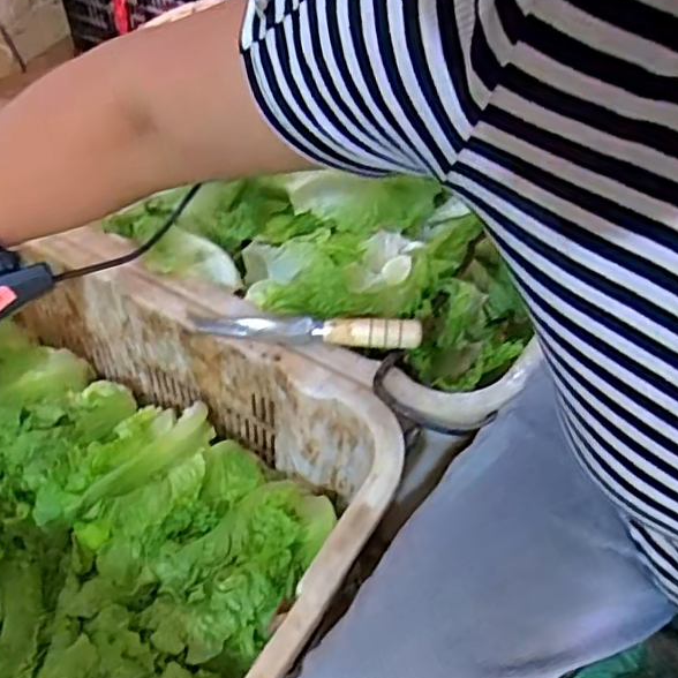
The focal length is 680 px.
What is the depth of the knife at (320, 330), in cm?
60.6
